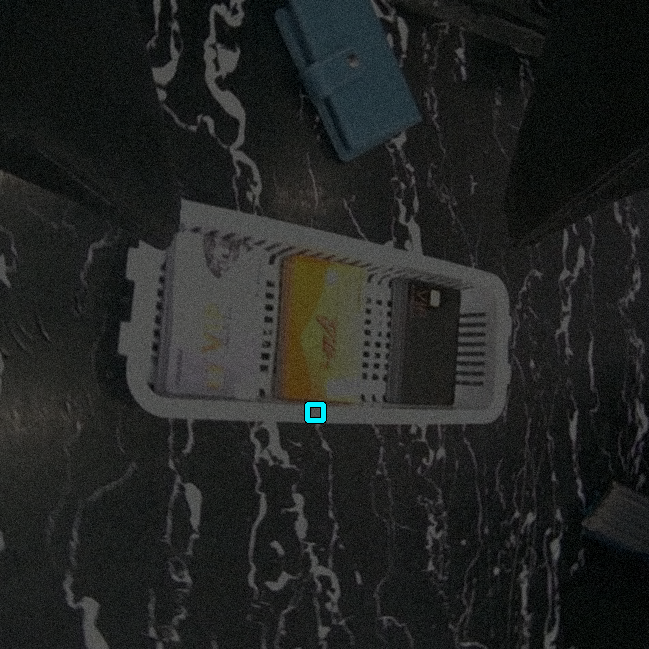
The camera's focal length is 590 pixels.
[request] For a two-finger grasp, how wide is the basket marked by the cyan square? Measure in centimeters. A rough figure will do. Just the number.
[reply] 11
